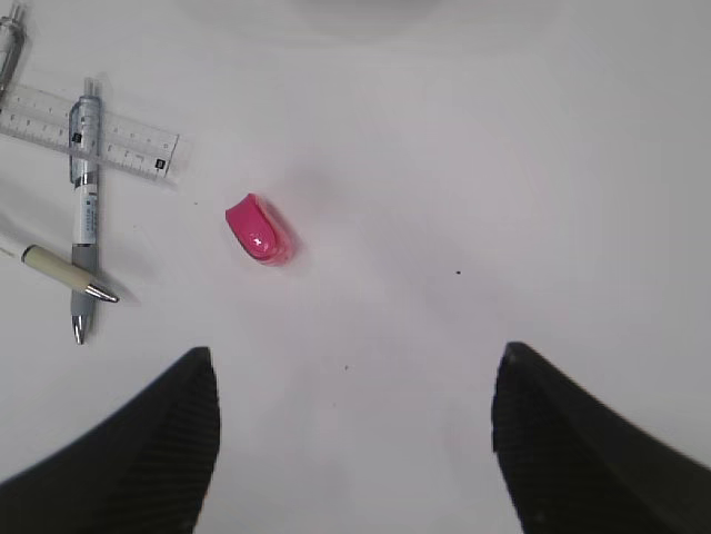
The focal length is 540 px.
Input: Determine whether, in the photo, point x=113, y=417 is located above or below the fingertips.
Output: Below.
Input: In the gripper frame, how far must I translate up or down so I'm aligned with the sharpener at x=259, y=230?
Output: Down 32mm.
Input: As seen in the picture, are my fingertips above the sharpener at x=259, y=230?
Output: No.
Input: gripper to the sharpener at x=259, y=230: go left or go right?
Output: Left.
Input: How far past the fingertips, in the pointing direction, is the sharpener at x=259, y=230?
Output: 153mm.
